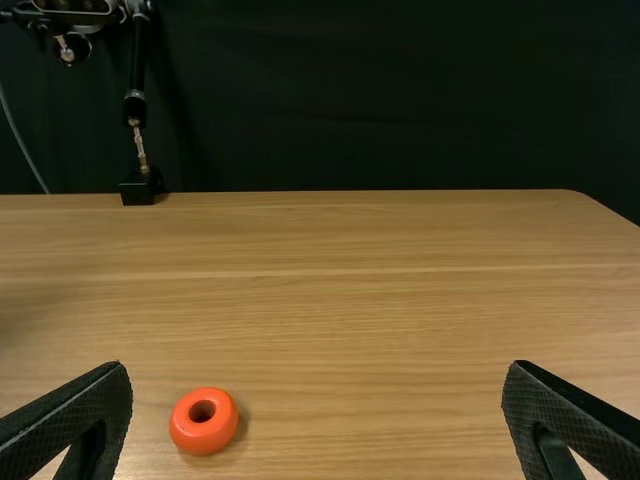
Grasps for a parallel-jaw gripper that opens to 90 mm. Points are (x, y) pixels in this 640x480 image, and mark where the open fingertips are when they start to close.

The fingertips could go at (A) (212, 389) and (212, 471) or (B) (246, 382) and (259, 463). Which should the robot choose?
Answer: A

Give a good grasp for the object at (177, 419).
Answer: [[154, 446], [253, 411]]

